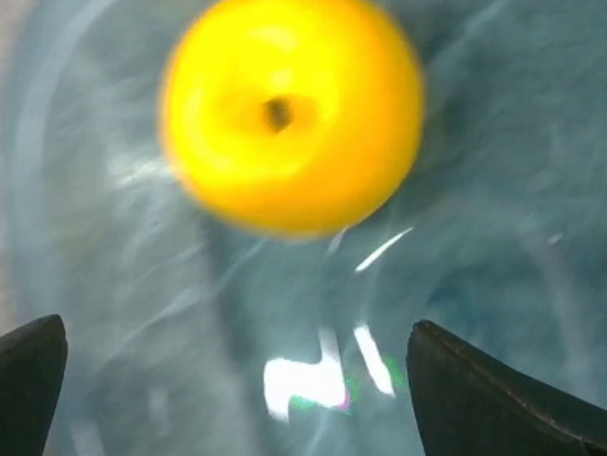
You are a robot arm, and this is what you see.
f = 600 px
- distance from camera to the spot at (x=502, y=125)? Tell me briefly.
- Approximately 0.213 m.
- Camera distance of the spot at (x=331, y=426)? Tell me briefly.
- Maybe 0.244 m.
- Distance of the spot at (x=479, y=44) from the lens? Tell me briefly.
- Close to 0.213 m.
- Please tell me the depth of the spot at (x=360, y=427) as seen from the camera. Tell me briefly.
- Roughly 0.240 m from the viewpoint.
- Range to the spot at (x=394, y=223)? Tell me briefly.
- Approximately 0.228 m.
- Is the spot at (x=545, y=249) less than 0.1 m away from where the picture was taken?
- no
- Say how far the spot at (x=331, y=426) is from the spot at (x=360, y=427). Tell me briefly.
- About 0.012 m, straight-line.
